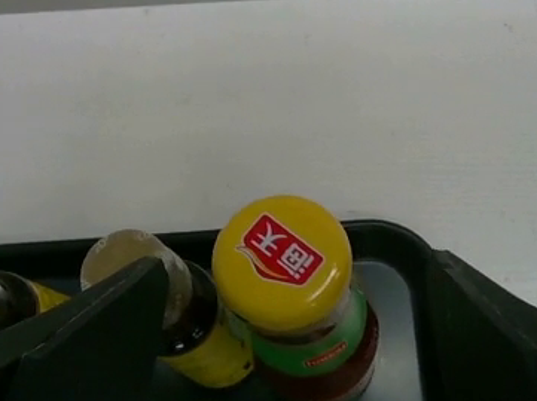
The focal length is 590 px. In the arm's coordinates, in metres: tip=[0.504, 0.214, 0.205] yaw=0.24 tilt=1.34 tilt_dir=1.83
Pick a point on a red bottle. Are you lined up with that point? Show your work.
Red bottle: at (311, 351)
Going straight down, the gripper lands at: (295, 267)
Error right in the picture ≈ 0.002 m
Error up in the picture ≈ -0.016 m
Picture right, in the arm's axes = (cos(yaw), sin(yaw)) = (cos(0.24), sin(0.24)) = (0.971, 0.238)
Picture up, in the arm's axes = (-sin(yaw), cos(yaw)) = (-0.238, 0.971)
Move = error right × picture right + error up × picture up = 0.002 × (0.971, 0.238) + (-0.016) × (-0.238, 0.971) = (0.006, -0.015) m
Target = tip + move = (0.504, 0.214) + (0.006, -0.015) = (0.510, 0.199) m
Length of the move = √(0.006² + (-0.015)²) = 0.016 m
Lined up (within 0.02 m)? 0.016 < 0.02, so yes
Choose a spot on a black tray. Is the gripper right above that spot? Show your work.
Black tray: at (393, 235)
Going straight down, the gripper lands at: (295, 267)
Error right in the picture ≈ 0.036 m
Error up in the picture ≈ 0.071 m
Picture right, in the arm's axes = (cos(yaw), sin(yaw)) = (cos(0.24), sin(0.24)) = (0.971, 0.238)
Picture up, in the arm's axes = (-sin(yaw), cos(yaw)) = (-0.238, 0.971)
Move = error right × picture right + error up × picture up = 0.036 × (0.971, 0.238) + 0.071 × (-0.238, 0.971) = (0.018, 0.078) m
Target = tip + move = (0.504, 0.214) + (0.018, 0.078) = (0.522, 0.292) m
Length of the move = √(0.018² + 0.078²) = 0.080 m
Lined up (within 0.02 m)? 0.080 ≥ 0.02, so no
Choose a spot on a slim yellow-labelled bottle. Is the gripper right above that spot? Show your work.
Slim yellow-labelled bottle: at (186, 328)
Going straight down, the gripper lands at: (295, 267)
Error right in the picture ≈ -0.046 m
Error up in the picture ≈ 0.001 m
Picture right, in the arm's axes = (cos(yaw), sin(yaw)) = (cos(0.24), sin(0.24)) = (0.971, 0.238)
Picture up, in the arm's axes = (-sin(yaw), cos(yaw)) = (-0.238, 0.971)
Move = error right × picture right + error up × picture up = -0.046 × (0.971, 0.238) + 0.001 × (-0.238, 0.971) = (-0.045, -0.010) m
Target = tip + move = (0.504, 0.214) + (-0.045, -0.010) = (0.459, 0.204) m
Length of the move = √((-0.045)² + (-0.010)²) = 0.046 m
Lined up (within 0.02 m)? 0.046 ≥ 0.02, so no
